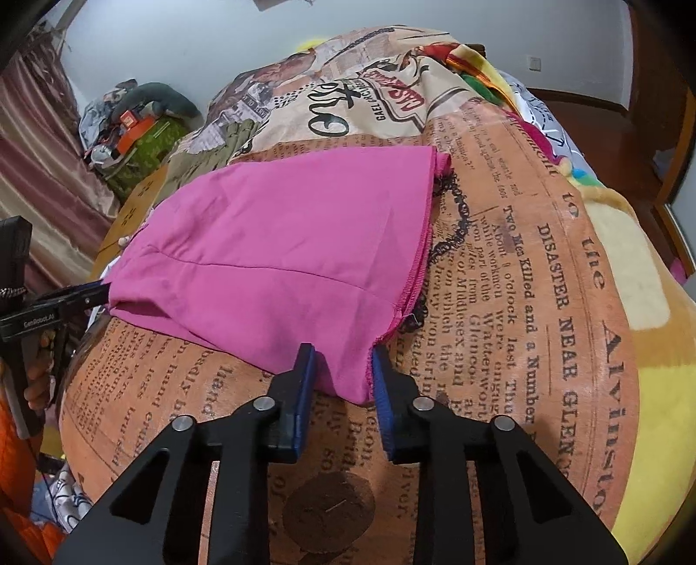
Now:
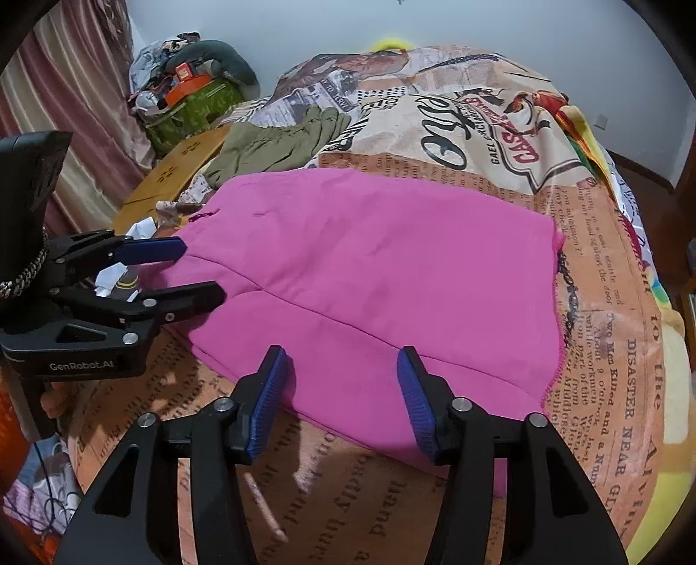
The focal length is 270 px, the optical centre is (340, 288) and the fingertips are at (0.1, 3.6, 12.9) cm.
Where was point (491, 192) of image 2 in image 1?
[375, 144]
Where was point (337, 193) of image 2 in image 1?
[223, 182]
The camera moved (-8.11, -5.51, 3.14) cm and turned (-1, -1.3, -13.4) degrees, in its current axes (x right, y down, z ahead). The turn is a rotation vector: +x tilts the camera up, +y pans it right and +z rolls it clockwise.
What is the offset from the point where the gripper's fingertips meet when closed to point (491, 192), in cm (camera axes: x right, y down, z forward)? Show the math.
In image 1: (375, 144)
Lens distortion: too large to triangulate
Estimated depth ≈ 25.5 cm
Right of the camera ≈ 17.1 cm
Down from the camera ≈ -10.8 cm
Offset = (right, down, depth) - fingertips = (17.1, -10.8, 25.5) - (0.1, 3.6, 12.9) = (17.0, -14.4, 12.6) cm
Between the fingers? no
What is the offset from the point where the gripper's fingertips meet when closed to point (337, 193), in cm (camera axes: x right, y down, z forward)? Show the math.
In image 1: (223, 182)
Lens distortion: too large to triangulate
Estimated depth ≈ 20.4 cm
Right of the camera ≈ -0.2 cm
Down from the camera ≈ -7.6 cm
Offset = (right, down, depth) - fingertips = (-0.2, -7.6, 20.4) - (0.1, 3.6, 12.9) = (-0.3, -11.2, 7.5) cm
Between the fingers? no
